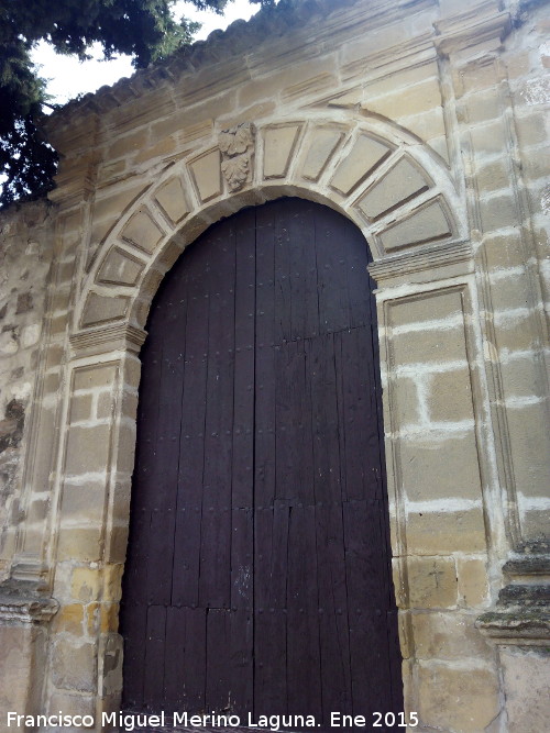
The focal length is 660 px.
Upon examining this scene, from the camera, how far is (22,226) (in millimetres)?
5164

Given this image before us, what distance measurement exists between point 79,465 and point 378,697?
2.18 meters

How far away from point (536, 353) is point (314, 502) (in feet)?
4.42

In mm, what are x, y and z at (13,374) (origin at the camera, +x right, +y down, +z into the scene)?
(-1848, 54, 4695)

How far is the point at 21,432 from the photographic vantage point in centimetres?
450

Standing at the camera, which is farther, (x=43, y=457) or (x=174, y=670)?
(x=43, y=457)

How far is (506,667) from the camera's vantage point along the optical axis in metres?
2.57

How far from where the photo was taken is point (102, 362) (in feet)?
14.0

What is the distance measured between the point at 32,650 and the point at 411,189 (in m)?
3.32

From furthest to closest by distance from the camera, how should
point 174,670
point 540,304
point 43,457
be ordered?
point 43,457 > point 174,670 > point 540,304

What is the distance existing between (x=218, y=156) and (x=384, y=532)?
260 centimetres

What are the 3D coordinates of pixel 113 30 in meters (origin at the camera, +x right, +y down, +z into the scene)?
(-1.20, -2.50, 4.93)

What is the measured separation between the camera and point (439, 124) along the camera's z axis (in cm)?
357

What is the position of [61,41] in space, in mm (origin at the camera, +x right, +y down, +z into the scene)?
(-1525, -2321, 4730)

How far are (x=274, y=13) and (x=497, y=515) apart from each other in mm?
3218

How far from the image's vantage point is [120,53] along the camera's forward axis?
16.7 feet

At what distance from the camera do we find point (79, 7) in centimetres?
415

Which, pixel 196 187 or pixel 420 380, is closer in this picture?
pixel 420 380

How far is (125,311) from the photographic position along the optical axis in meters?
4.32

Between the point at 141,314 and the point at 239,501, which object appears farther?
the point at 141,314

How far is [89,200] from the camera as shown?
480 centimetres

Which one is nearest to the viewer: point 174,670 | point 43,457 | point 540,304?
point 540,304

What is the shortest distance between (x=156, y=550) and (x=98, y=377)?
3.78ft
